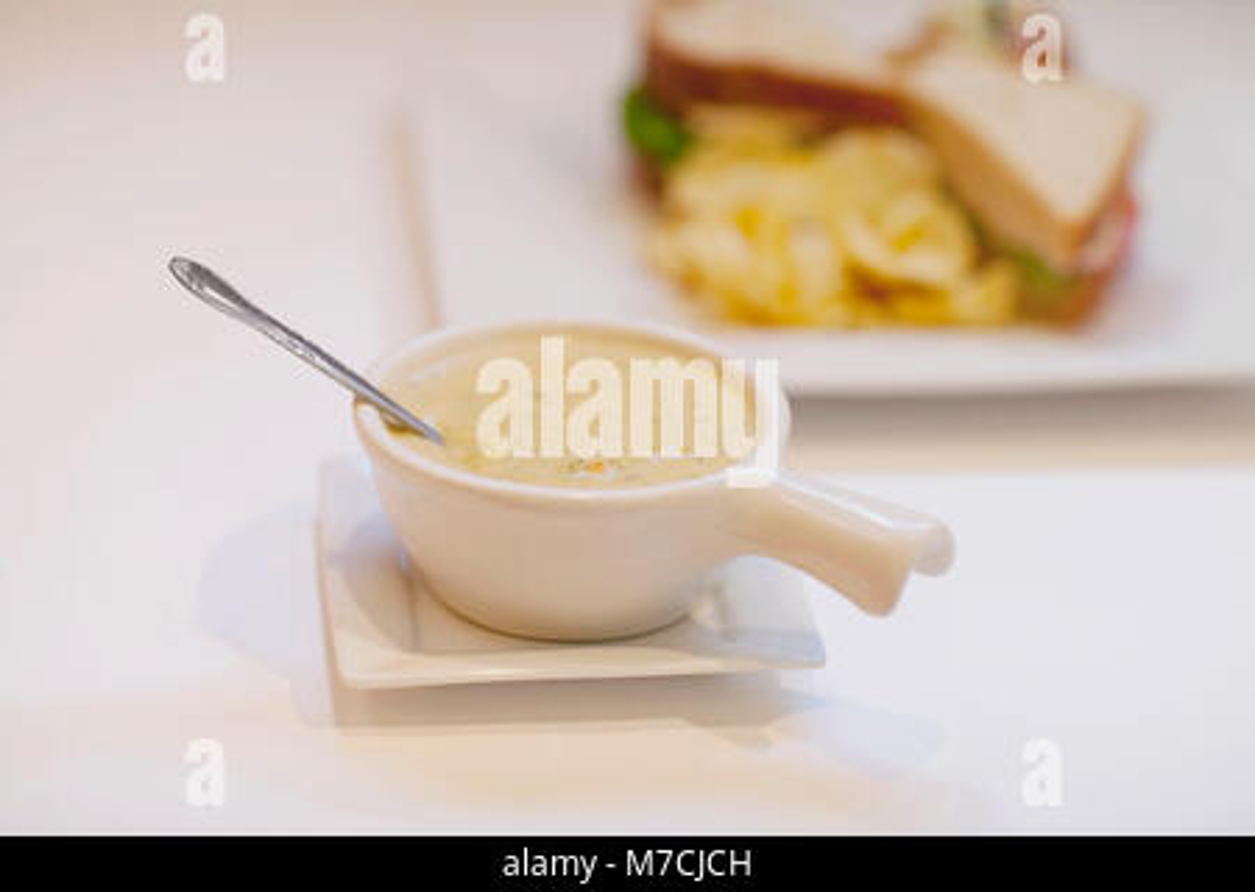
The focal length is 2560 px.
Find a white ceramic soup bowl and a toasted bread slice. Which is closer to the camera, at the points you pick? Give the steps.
White ceramic soup bowl: at (623, 525), depth ≈ 70.9 cm
Toasted bread slice: at (1024, 149), depth ≈ 107.6 cm
Comparison: 70.9 < 107.6
Answer: white ceramic soup bowl
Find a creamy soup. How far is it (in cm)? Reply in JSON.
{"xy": [578, 411], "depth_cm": 75.8}
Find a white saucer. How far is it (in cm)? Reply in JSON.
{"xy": [475, 653], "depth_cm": 73.4}
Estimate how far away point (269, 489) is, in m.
0.86
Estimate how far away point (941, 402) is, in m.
0.95
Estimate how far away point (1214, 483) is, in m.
0.91
